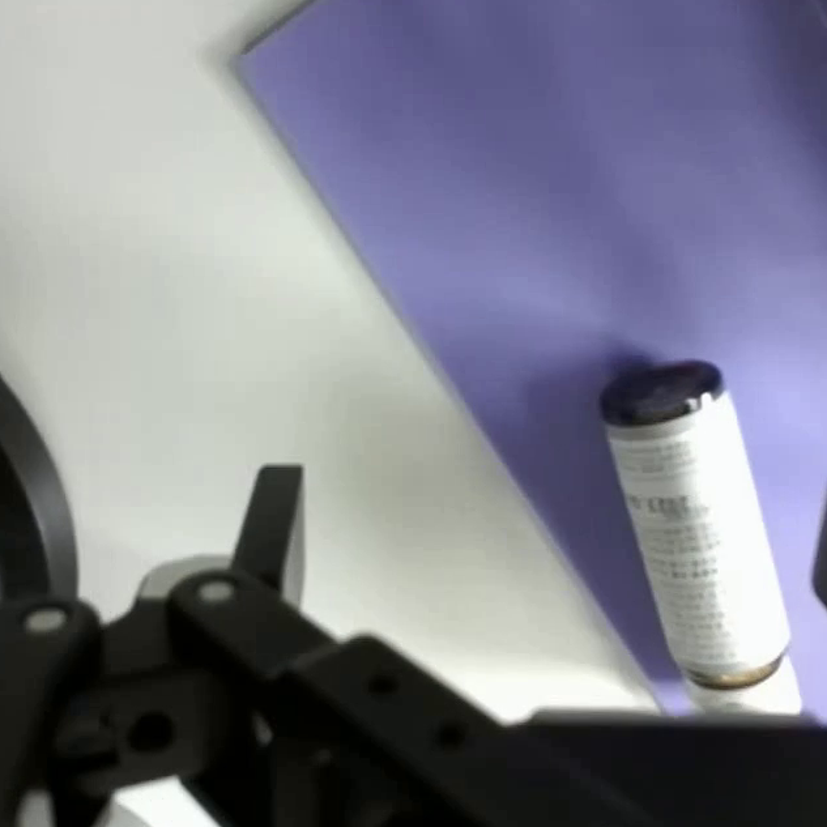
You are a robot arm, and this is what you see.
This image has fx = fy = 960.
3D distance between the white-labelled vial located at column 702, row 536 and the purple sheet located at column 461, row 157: 85 millimetres
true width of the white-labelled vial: 23 millimetres
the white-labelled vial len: 66 millimetres
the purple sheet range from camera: 182 millimetres
